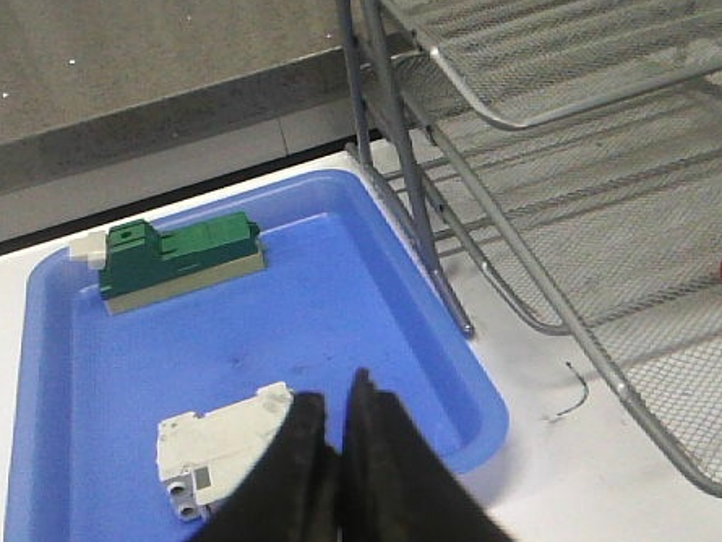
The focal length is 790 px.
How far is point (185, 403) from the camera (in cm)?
49.2
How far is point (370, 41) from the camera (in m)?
0.472
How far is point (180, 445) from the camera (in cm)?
41.6
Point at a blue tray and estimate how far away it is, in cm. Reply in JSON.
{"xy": [341, 302], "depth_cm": 54.0}
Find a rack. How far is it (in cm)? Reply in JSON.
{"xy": [623, 80], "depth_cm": 39.9}
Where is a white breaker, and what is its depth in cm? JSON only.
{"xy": [208, 450], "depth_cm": 41.0}
